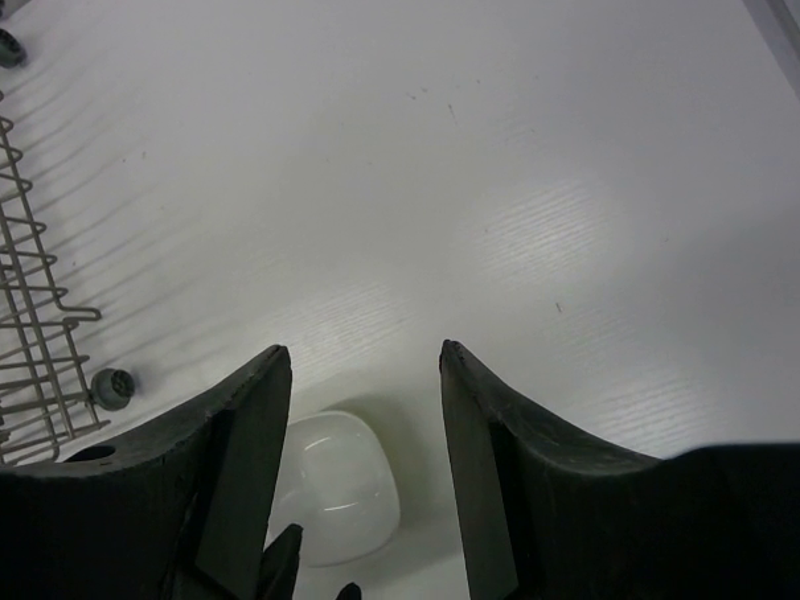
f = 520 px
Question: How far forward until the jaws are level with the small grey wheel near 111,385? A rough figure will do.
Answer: 13 centimeters.

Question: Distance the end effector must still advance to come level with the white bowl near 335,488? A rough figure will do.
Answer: 6 centimeters.

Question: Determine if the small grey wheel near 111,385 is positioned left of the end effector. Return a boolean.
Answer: True

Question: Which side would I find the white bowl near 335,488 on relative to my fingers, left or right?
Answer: Left.

